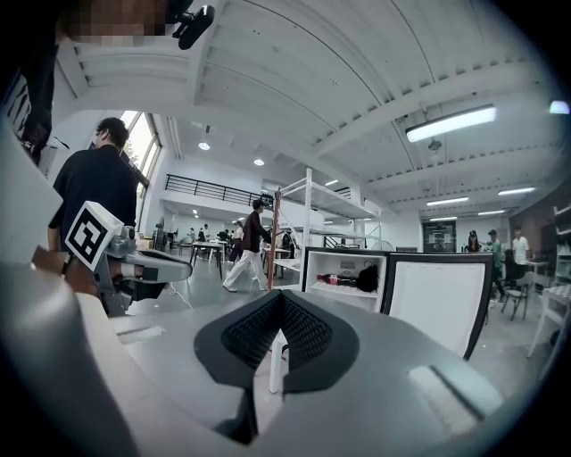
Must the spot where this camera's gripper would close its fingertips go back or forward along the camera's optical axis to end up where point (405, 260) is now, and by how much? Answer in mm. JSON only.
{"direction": "forward", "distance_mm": 303}

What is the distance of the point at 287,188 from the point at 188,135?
17.545 ft

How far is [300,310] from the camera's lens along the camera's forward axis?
0.073 metres

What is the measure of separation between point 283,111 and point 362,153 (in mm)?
1604

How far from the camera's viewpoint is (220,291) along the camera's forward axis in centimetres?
206.8

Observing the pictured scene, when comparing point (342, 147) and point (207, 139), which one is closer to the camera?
point (342, 147)

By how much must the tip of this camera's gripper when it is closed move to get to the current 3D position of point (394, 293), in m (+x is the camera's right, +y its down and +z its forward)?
(0.448, 0.221, 0.309)

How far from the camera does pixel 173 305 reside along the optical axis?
1285mm

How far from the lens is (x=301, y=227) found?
138.7 cm

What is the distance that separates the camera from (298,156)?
2.116 metres

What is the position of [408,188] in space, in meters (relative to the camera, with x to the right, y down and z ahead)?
(3.380, -0.980, 2.857)

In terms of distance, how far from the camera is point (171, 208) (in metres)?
5.225

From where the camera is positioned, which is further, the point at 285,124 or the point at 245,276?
the point at 245,276

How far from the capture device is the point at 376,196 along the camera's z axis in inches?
136.71

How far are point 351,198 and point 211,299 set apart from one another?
3.453 metres

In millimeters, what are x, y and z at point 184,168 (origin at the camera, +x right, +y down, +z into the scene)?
(-4905, -2764, 5440)

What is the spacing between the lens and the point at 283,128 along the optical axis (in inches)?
71.40

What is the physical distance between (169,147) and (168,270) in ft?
25.184

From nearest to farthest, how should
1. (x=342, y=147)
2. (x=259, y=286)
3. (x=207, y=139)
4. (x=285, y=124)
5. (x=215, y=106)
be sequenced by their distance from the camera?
(x=215, y=106) → (x=285, y=124) → (x=342, y=147) → (x=259, y=286) → (x=207, y=139)

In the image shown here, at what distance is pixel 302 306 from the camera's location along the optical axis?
0.073 meters

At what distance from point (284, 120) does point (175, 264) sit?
2.146 metres

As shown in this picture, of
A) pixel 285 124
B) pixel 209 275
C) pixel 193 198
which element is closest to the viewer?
pixel 285 124

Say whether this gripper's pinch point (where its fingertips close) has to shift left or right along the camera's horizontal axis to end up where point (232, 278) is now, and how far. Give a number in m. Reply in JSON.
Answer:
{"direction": "left", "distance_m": 0.915}

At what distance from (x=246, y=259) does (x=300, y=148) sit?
2025 millimetres

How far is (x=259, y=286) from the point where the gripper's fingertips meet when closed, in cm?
272.9

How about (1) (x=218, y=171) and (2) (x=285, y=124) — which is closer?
(2) (x=285, y=124)

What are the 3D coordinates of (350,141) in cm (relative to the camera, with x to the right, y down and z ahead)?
(107.2, -135.7, 187.0)
